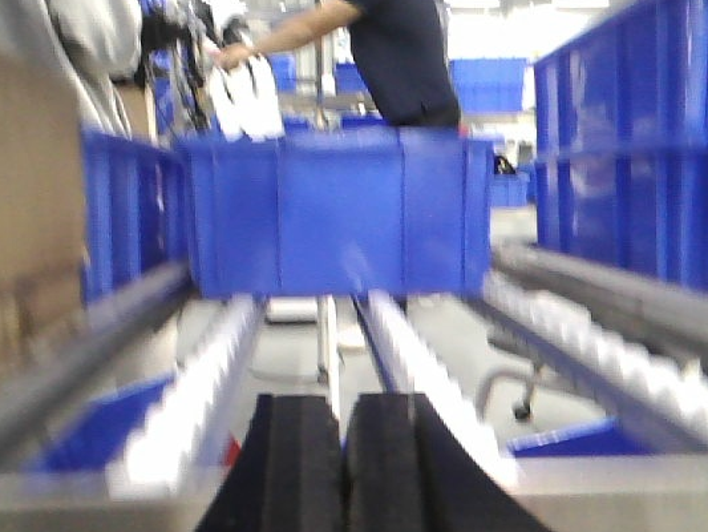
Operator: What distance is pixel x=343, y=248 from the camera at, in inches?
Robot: around 28.8 inches
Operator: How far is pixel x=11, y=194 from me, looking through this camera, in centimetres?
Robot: around 43.0 centimetres
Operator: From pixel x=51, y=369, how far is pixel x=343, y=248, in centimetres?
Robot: around 36.5 centimetres
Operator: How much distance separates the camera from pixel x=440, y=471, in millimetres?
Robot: around 92 millimetres
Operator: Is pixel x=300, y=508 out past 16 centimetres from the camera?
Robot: no
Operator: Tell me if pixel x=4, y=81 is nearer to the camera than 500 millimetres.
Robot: yes
